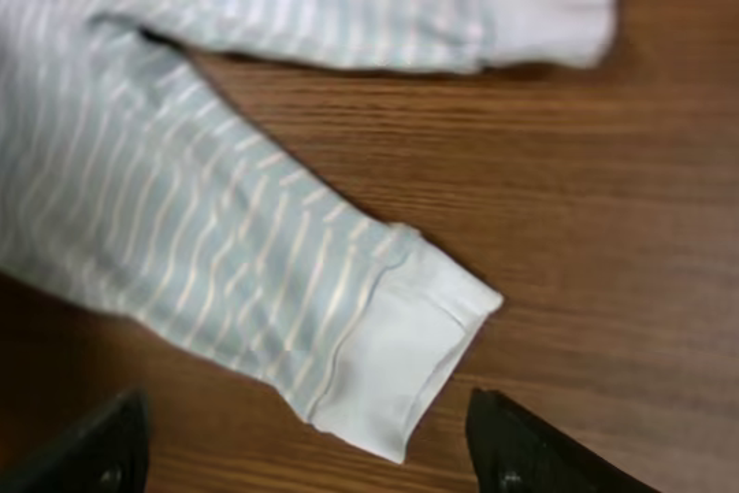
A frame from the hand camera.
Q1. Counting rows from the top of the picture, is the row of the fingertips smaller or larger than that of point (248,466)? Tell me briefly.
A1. The row number is smaller for the fingertips.

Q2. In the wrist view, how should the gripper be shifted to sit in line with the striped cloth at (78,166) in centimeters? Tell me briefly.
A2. 10.0 cm left and 2.5 cm up should do it.

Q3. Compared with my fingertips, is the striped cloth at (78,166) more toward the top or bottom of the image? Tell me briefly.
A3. The striped cloth at (78,166) is nearer the top of the image than the fingertips.

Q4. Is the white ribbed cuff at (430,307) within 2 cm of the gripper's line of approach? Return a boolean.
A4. false

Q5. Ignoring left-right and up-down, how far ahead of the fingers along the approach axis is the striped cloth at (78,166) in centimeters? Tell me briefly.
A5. That'd be 10.7 cm.

